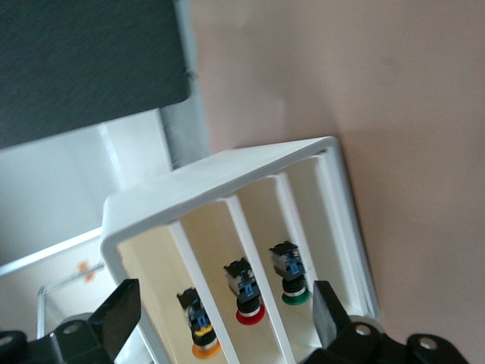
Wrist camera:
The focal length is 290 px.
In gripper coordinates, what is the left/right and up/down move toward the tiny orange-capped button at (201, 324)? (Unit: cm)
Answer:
Left: 3.9 cm and down: 10.7 cm
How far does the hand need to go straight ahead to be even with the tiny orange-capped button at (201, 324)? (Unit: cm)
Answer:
Approx. 15.2 cm
